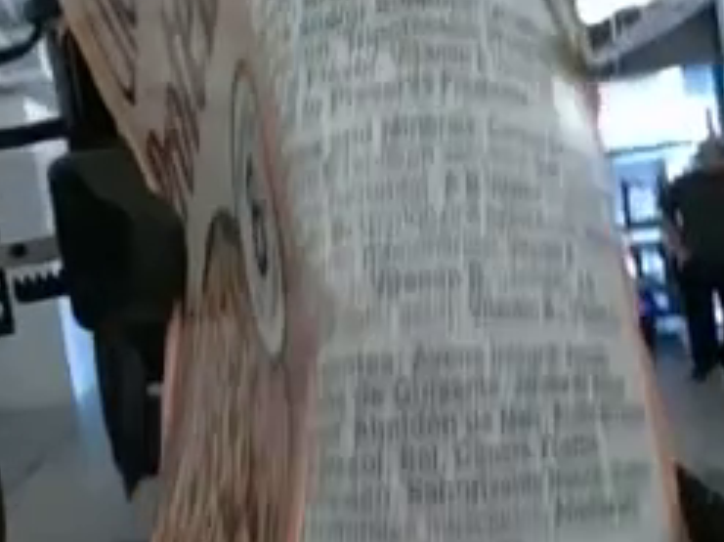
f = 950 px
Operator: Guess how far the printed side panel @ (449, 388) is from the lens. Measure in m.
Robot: 0.084 meters
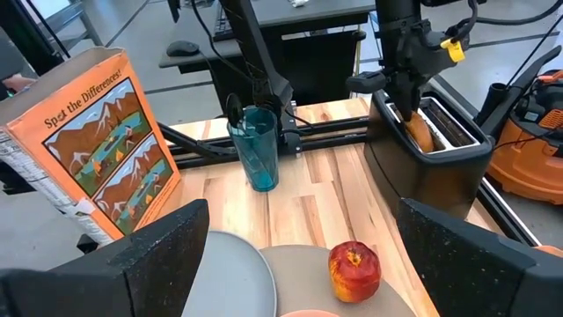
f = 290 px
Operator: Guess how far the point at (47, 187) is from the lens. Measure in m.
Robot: 0.382 meters
